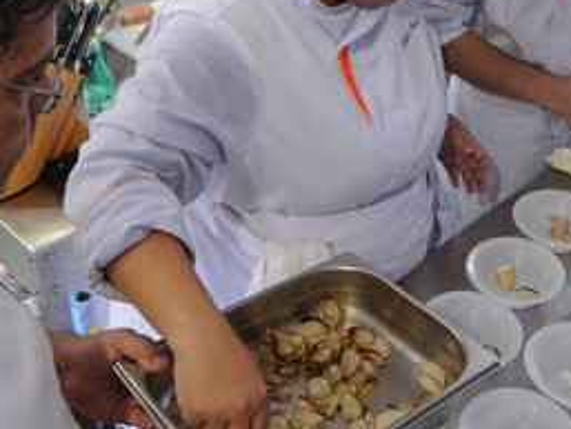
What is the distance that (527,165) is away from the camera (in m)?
2.00

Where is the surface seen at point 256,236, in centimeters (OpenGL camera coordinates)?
(-4, -3, -145)

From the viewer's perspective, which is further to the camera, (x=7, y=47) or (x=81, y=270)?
(x=81, y=270)

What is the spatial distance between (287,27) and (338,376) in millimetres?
502

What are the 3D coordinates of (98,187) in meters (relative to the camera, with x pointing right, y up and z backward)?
(-0.24, 0.04, -1.17)

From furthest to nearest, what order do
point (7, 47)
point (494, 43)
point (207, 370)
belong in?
point (494, 43) > point (207, 370) > point (7, 47)

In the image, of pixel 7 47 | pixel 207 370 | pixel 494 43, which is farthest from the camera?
pixel 494 43

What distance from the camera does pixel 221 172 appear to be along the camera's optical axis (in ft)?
4.62

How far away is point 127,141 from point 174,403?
35 centimetres

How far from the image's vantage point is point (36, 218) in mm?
1941

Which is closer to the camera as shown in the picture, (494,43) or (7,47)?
(7,47)

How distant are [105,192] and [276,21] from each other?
35 centimetres

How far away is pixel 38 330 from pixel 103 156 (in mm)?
251

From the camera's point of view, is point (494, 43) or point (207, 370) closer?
point (207, 370)

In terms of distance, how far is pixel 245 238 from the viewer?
1.47 meters

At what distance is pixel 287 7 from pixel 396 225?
0.42 metres

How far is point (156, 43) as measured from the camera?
1.25 m

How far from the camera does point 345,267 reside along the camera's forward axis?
126 cm

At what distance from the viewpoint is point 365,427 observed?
3.67 ft

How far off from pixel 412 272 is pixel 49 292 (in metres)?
0.89

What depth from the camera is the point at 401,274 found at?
1.46 meters

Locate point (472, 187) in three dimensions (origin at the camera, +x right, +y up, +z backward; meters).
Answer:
(0.37, 0.05, -1.69)

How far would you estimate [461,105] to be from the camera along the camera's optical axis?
204cm
